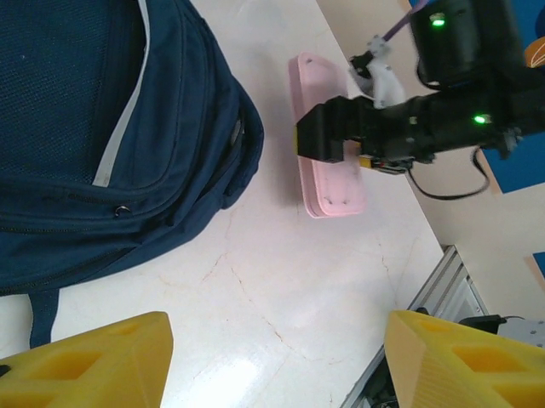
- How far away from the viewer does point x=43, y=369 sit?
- About 0.065 m.
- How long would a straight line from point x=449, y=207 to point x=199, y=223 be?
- About 0.570 m.
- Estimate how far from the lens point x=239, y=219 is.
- About 0.388 m.
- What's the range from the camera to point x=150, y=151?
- About 0.249 m.
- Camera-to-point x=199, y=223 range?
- About 0.307 m.
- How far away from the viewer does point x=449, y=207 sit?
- About 0.682 m.
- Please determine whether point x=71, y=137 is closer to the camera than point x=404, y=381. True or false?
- False.
